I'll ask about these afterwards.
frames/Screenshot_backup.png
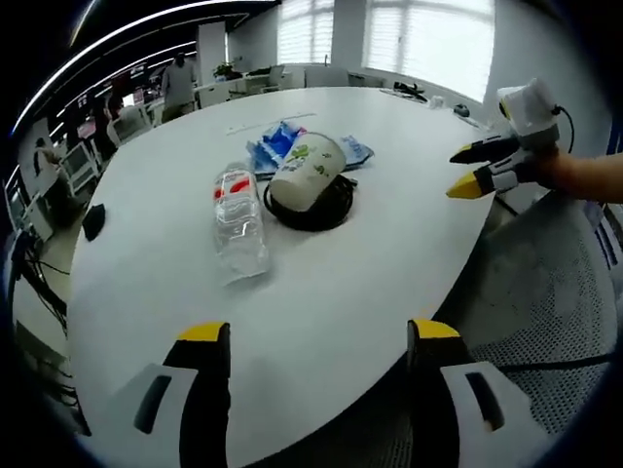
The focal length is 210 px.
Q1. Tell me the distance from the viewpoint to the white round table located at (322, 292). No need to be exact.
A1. Its depth is about 187 millimetres.

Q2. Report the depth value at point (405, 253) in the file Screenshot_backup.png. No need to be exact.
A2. I'd estimate 222 millimetres.

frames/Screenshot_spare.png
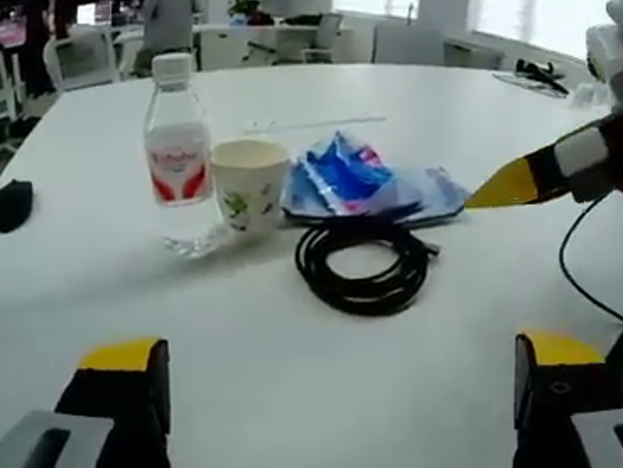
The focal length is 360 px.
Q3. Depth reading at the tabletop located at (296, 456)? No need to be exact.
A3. I'd estimate 181 millimetres.

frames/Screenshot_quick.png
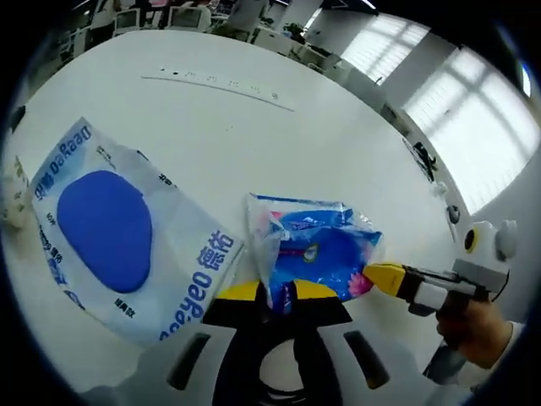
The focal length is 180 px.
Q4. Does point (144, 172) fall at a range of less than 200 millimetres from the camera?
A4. yep

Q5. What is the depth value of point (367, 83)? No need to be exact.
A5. Looks like 1127 millimetres.

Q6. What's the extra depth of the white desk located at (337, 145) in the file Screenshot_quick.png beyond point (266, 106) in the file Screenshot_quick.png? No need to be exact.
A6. The white desk located at (337, 145) in the file Screenshot_quick.png is farther by 41 millimetres.

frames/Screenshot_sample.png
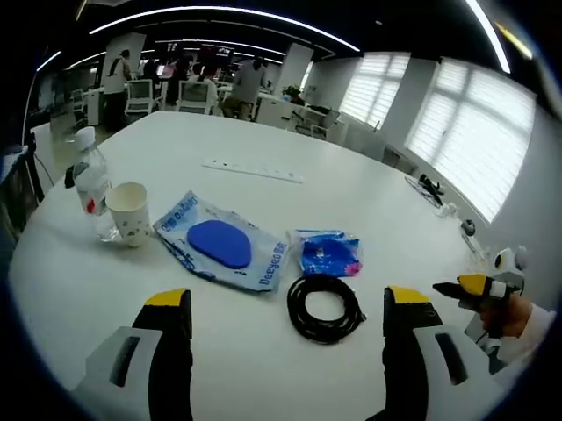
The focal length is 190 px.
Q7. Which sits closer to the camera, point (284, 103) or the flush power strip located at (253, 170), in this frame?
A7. It looks like the flush power strip located at (253, 170) is nearer.

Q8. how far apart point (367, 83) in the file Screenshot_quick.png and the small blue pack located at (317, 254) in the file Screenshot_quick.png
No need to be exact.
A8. 1609 millimetres

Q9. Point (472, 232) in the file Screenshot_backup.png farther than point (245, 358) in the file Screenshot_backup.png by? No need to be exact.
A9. 108 millimetres behind.

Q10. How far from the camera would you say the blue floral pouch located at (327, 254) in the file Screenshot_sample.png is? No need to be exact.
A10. 333 millimetres, roughly.

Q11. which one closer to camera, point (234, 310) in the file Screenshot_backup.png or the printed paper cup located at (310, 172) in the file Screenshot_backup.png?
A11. Point (234, 310) in the file Screenshot_backup.png sits closer.

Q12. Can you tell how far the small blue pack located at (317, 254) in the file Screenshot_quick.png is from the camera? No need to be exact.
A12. The camera is 152 millimetres from the small blue pack located at (317, 254) in the file Screenshot_quick.png.

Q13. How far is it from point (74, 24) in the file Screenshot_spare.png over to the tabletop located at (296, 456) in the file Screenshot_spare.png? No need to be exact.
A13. It comes to 2606 millimetres.

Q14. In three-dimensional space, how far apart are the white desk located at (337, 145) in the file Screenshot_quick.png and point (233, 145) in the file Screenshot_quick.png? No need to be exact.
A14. roughly 207 millimetres

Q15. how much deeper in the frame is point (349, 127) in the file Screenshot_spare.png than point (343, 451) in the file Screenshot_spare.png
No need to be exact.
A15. About 437 millimetres further away.

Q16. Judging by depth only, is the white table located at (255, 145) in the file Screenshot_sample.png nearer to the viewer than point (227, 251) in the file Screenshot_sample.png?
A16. nope

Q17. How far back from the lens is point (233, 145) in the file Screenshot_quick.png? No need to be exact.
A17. Around 190 millimetres.

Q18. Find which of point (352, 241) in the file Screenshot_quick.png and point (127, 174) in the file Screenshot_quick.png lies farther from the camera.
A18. I think point (352, 241) in the file Screenshot_quick.png.

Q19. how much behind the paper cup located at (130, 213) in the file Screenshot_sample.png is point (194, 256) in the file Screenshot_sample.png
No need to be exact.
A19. My estimate is 70 millimetres.

